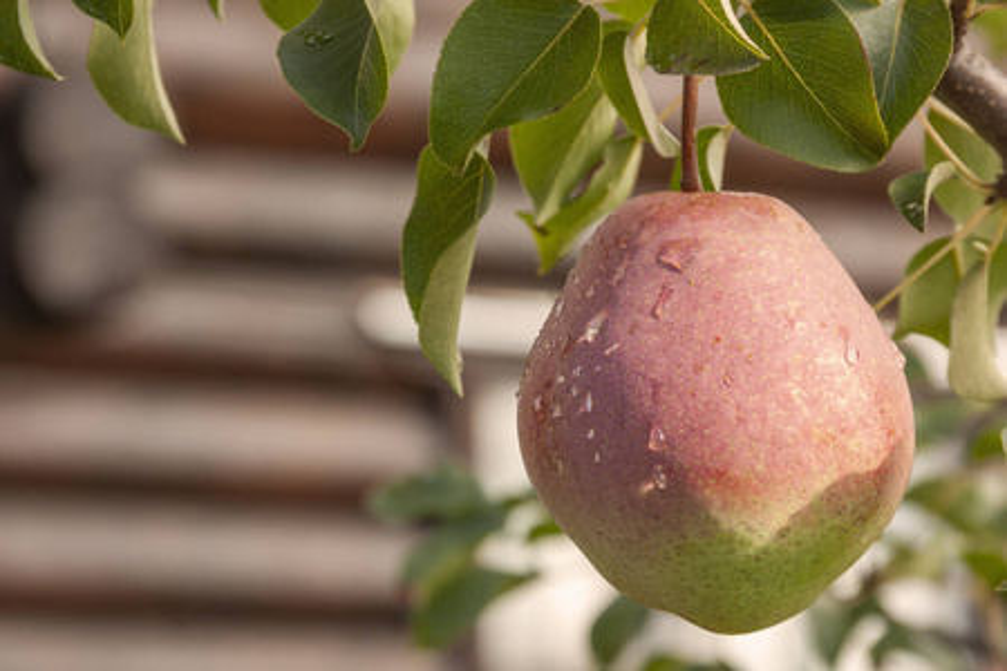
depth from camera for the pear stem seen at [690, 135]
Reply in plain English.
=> From the viewpoint of this photo, the pear stem seen at [690, 135] is 452 mm away.
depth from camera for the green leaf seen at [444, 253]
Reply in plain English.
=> From the viewpoint of this photo, the green leaf seen at [444, 253] is 462 mm away.
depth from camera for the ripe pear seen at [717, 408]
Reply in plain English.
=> From the viewpoint of this photo, the ripe pear seen at [717, 408] is 423 mm away.
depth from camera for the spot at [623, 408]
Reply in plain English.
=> From the viewpoint of this photo, the spot at [623, 408] is 427 mm away.
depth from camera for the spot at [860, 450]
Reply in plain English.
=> From the viewpoint of this photo, the spot at [860, 450] is 431 mm away.
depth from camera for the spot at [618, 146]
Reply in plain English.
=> From the viewpoint of this photo, the spot at [618, 146] is 511 mm away.
